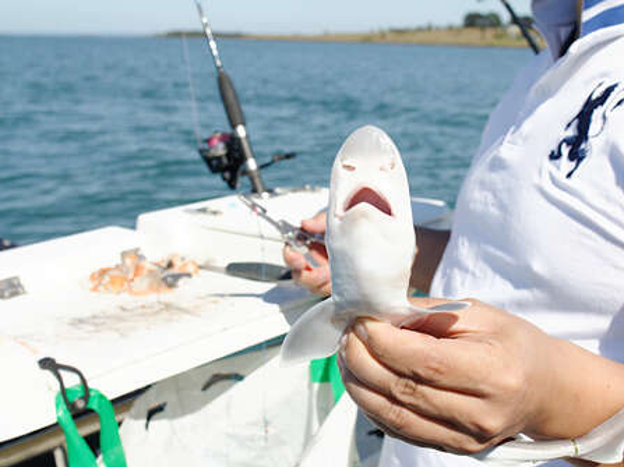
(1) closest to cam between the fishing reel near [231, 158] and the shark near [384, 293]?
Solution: the shark
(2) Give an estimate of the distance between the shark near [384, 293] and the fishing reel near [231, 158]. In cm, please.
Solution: about 78.9 centimeters
